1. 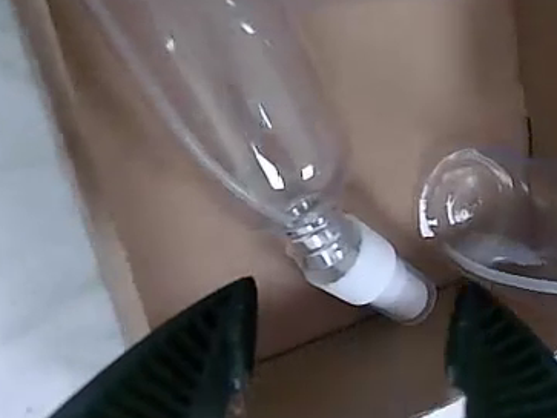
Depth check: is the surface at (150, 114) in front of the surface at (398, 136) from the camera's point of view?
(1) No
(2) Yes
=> (2)
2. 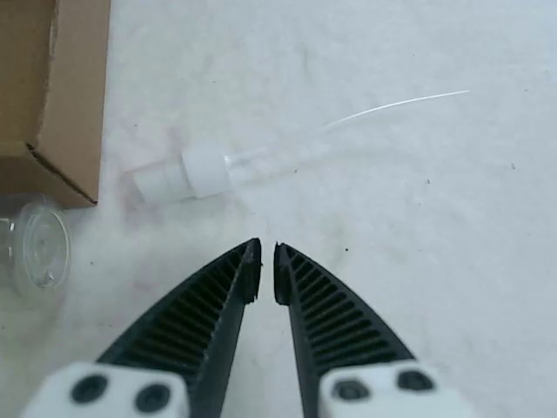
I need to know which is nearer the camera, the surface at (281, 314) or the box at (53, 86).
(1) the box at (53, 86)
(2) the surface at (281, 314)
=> (1)
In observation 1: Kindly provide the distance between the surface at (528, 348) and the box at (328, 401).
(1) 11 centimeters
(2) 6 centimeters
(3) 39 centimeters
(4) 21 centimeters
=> (1)
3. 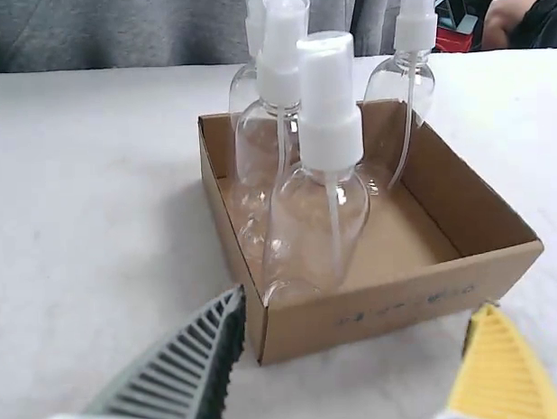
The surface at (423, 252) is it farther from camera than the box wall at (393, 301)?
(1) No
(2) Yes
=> (2)
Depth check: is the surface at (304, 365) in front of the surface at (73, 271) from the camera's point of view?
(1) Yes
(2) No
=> (1)
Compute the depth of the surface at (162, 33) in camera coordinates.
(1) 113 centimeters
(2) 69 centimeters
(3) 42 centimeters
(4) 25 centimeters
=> (3)
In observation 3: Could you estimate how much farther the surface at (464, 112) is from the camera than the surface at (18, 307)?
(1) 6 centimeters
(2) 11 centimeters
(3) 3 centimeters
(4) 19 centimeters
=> (4)
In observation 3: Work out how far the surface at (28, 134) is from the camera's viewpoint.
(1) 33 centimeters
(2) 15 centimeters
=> (1)
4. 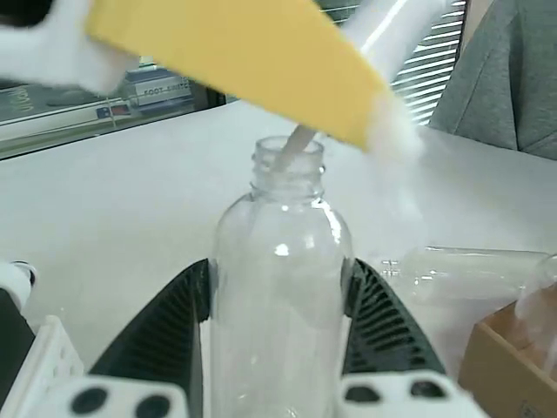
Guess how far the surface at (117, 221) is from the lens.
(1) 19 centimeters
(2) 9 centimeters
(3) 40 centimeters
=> (3)
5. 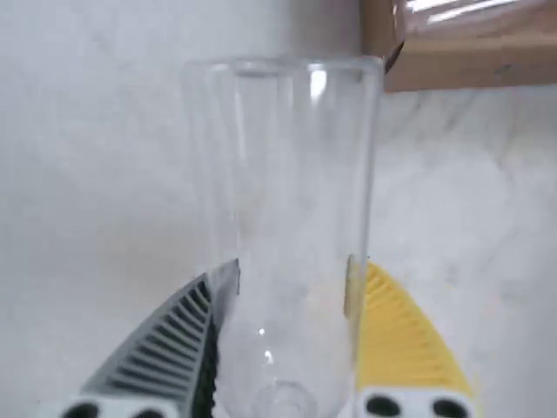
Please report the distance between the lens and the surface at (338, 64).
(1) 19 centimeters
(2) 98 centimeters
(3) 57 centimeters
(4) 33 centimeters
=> (1)
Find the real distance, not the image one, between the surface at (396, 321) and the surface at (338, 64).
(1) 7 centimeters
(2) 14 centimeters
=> (2)
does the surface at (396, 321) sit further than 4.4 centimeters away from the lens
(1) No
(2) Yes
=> (2)
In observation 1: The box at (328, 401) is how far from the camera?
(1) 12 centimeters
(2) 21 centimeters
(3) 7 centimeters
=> (2)
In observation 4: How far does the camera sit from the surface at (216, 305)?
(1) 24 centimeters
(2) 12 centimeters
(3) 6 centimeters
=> (2)
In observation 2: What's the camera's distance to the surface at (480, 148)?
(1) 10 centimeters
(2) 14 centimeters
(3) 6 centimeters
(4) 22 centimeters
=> (4)
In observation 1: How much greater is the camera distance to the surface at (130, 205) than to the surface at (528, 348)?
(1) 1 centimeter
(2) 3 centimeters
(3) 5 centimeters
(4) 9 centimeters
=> (4)
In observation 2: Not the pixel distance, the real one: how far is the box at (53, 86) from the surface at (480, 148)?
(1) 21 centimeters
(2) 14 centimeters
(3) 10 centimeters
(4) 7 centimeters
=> (1)
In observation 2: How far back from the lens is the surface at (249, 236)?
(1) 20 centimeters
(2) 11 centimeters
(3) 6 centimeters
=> (1)
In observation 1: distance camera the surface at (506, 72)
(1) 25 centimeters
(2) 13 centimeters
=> (1)
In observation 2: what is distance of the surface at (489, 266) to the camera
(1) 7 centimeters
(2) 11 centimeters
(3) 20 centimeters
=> (3)
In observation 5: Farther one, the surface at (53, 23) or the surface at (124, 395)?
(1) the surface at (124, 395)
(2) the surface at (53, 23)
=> (2)
